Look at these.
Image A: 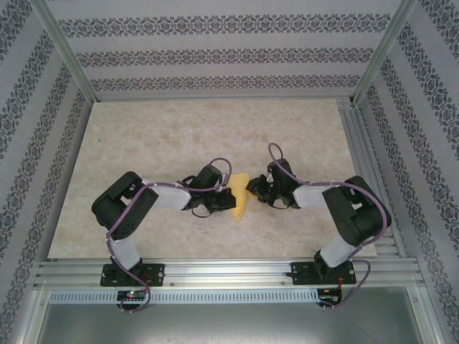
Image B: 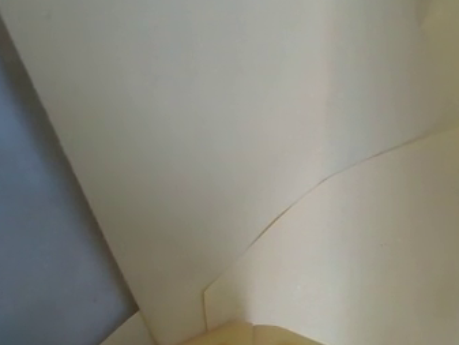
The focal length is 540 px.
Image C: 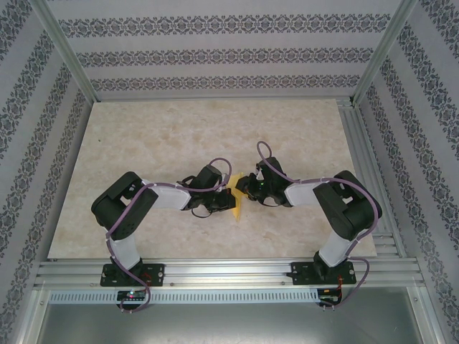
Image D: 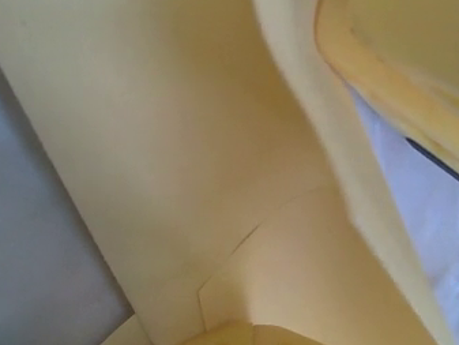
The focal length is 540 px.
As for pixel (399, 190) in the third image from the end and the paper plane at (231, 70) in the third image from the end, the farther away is pixel (399, 190) in the third image from the end.
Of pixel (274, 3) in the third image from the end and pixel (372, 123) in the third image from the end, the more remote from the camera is pixel (372, 123) in the third image from the end.
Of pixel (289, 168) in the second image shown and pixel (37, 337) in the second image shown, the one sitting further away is pixel (289, 168) in the second image shown.
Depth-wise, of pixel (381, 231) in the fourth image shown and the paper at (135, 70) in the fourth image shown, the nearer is the paper at (135, 70) in the fourth image shown.
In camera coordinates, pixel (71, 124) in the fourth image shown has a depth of 6.5 centimeters.
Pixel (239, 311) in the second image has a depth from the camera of 9.5 centimeters.
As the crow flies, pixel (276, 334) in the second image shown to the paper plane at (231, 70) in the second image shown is 4.2 centimeters.
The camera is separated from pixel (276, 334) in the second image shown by 8.5 centimeters.
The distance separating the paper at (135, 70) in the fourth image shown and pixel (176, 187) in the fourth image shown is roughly 1.8 centimeters.
